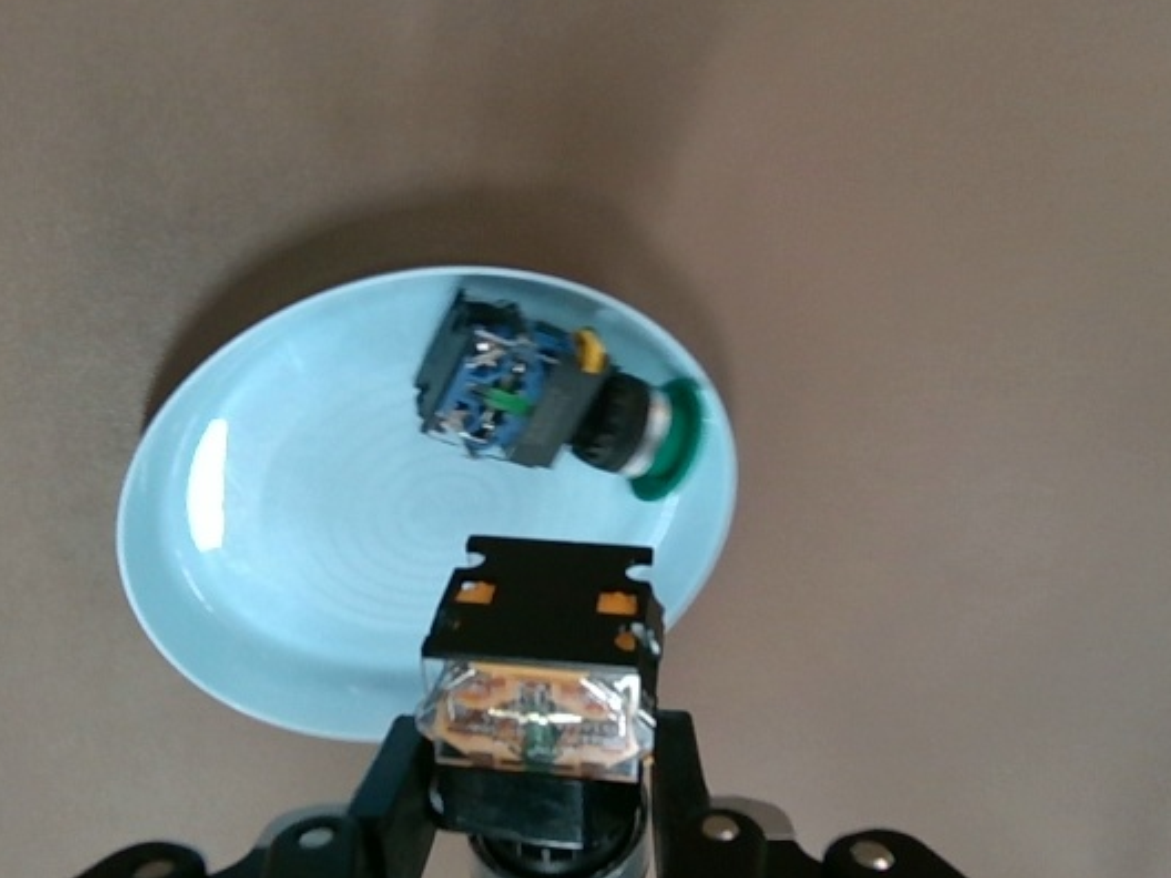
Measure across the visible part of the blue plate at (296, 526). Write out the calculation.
Actual span ≈ 17.5 cm
Opposite edges: (131, 603), (703, 375)
Apparent span = √((703 − 131)² + (603 − 375)²) = 616 px
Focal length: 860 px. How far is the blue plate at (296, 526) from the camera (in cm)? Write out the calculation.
Depth = focal length × actual span / apparent span = 860 × 17.5 / 616 = 24.4 cm
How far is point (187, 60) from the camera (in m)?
0.189
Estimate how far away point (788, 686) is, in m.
0.388
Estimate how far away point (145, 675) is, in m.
0.285
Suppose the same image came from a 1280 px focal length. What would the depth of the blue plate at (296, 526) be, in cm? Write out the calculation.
Depth = focal length × actual span / apparent span = 1280 × 17.5 / 616 = 36.4 cm
